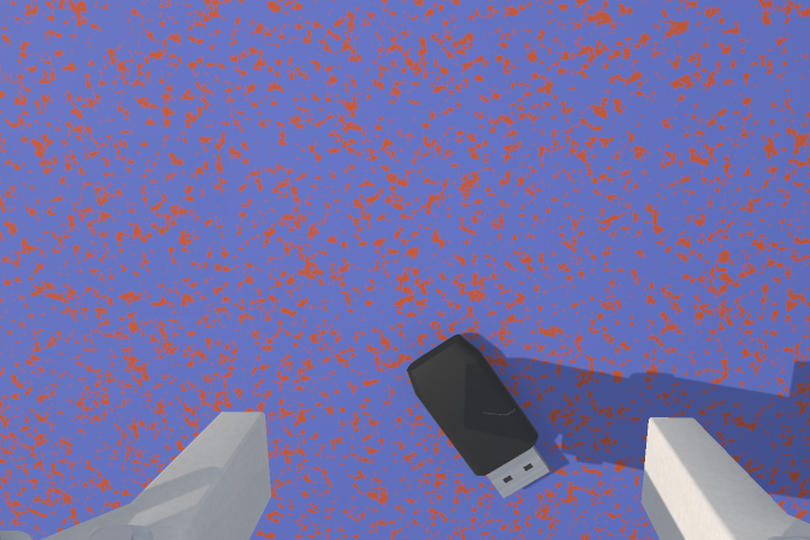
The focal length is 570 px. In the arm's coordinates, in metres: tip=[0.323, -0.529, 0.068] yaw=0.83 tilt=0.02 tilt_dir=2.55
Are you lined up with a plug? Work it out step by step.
Plug: at (478, 414)
Where the gripper would land: (456, 365)
Offset right in the picture ≈ 0.006 m
Offset up in the picture ≈ -0.012 m
Picture right, in the arm's axes = (cos(yaw), sin(yaw)) = (cos(0.83), sin(0.83)) = (0.675, 0.738)
Picture up, in the arm's axes = (-sin(yaw), cos(yaw)) = (-0.738, 0.675)
Move = offset right × picture right + offset up × picture up = 0.006 × (0.675, 0.738) + (-0.012) × (-0.738, 0.675) = (0.013, -0.004) m
Goal = tip + move = (0.323, -0.529) + (0.013, -0.004) = (0.336, -0.533) m
Length of the move = √(0.013² + (-0.004)²) = 0.014 m
Lined up (within 0.02 m)? 0.014 < 0.02, so yes
